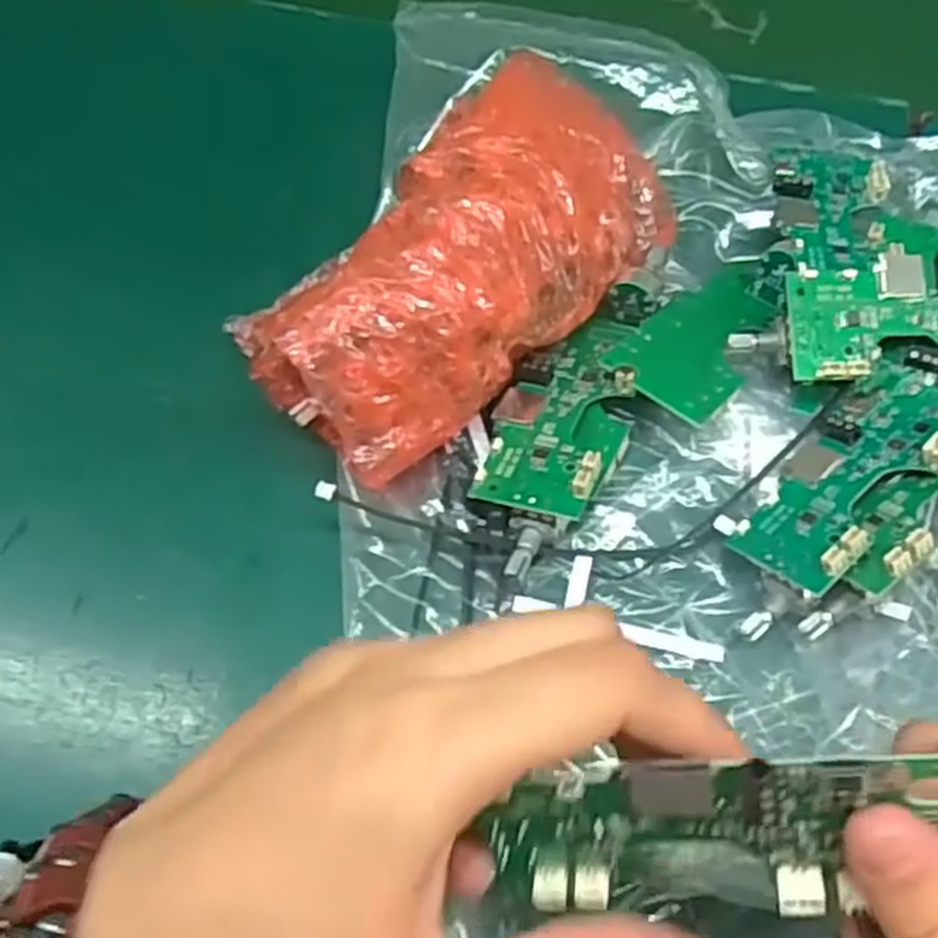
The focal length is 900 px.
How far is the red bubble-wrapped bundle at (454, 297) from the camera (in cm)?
29.9
